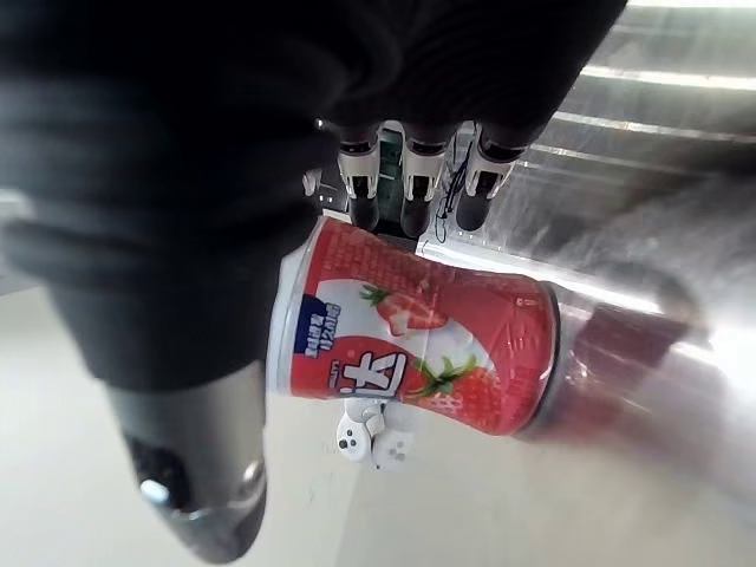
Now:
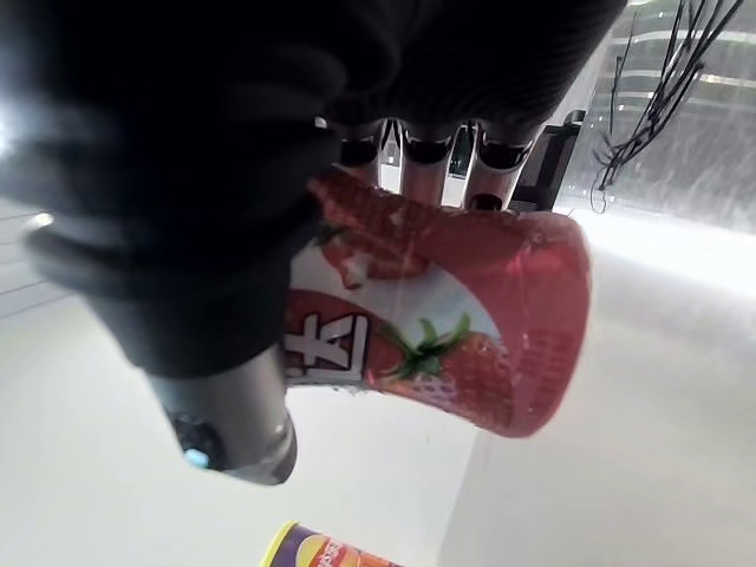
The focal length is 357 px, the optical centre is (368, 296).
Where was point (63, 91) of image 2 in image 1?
on the gripper
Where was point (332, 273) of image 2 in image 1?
moved
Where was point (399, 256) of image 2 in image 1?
moved
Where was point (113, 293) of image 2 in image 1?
on the gripper
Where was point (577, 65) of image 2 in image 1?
on the gripper
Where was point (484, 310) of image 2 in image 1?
moved
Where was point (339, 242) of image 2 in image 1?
moved
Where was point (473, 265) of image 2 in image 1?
moved
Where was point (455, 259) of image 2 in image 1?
moved
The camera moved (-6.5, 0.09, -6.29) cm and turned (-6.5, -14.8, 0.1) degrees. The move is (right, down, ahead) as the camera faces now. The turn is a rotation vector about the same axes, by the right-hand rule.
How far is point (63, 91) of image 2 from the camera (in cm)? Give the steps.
In image 1: it moves with the camera, so can't triangulate
Estimated depth ≈ 4.3 cm
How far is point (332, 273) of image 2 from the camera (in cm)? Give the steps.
In image 1: it moved, so can't triangulate
Estimated depth ≈ 9.1 cm
